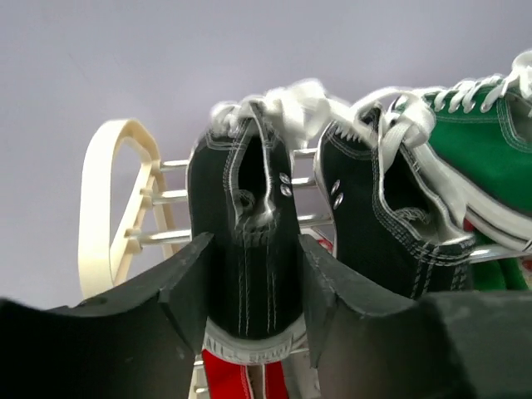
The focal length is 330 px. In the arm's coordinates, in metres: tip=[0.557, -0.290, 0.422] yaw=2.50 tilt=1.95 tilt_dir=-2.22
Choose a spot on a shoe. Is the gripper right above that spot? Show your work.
Shoe: pixel (241, 165)
Going straight down, the gripper lands at: (255, 239)
Gap right in the picture ≈ -0.006 m
Gap up in the picture ≈ 0.023 m
Picture right, in the arm's axes = (cos(yaw), sin(yaw)) = (cos(2.50), sin(2.50)) = (-0.801, 0.598)
Picture up, in the arm's axes = (-sin(yaw), cos(yaw)) = (-0.598, -0.801)
Move = gap right · picture right + gap up · picture up = -0.006 · (-0.801, 0.598) + 0.023 · (-0.598, -0.801) = (-0.009, -0.022) m
Target = tip + move = (0.557, -0.290) + (-0.009, -0.022) = (0.548, -0.312) m
Length of the move = √((-0.009)² + (-0.022)²) = 0.024 m
Lined up (within 0.02 m)? 0.024 ≥ 0.02, so no
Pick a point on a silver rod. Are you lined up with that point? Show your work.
Silver rod: pixel (167, 168)
Going straight down, the gripper lands at: (255, 239)
Gap right in the picture ≈ -0.093 m
Gap up in the picture ≈ 0.175 m
Picture right, in the arm's axes = (cos(yaw), sin(yaw)) = (cos(2.50), sin(2.50)) = (-0.801, 0.598)
Picture up, in the arm's axes = (-sin(yaw), cos(yaw)) = (-0.598, -0.801)
Move = gap right · picture right + gap up · picture up = -0.093 · (-0.801, 0.598) + 0.175 · (-0.598, -0.801) = (-0.030, -0.196) m
Target = tip + move = (0.557, -0.290) + (-0.030, -0.196) = (0.527, -0.486) m
Length of the move = √((-0.030)² + (-0.196)²) = 0.198 m
Lined up (within 0.02 m)? 0.198 ≥ 0.02, so no
